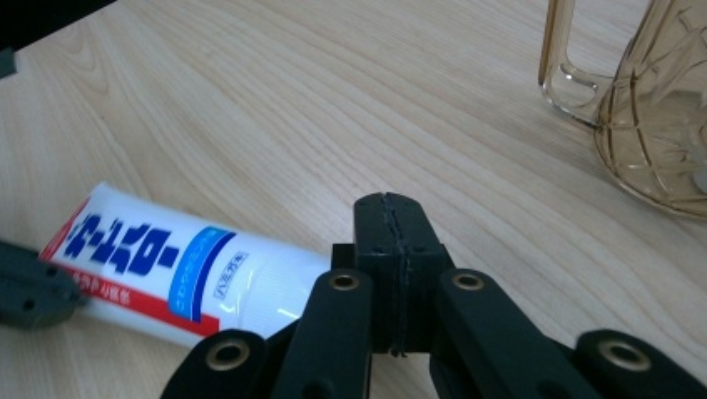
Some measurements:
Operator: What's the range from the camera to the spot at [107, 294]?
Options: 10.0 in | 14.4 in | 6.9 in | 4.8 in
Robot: 4.8 in
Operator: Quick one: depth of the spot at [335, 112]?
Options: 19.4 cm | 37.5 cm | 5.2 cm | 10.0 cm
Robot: 19.4 cm
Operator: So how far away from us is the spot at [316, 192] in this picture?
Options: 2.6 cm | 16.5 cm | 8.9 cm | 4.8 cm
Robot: 16.5 cm
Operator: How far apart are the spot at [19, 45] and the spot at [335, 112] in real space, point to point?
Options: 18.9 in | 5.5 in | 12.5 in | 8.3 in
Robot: 12.5 in
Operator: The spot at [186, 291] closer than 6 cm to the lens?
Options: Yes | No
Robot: No
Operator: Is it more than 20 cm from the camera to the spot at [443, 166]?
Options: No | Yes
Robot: No
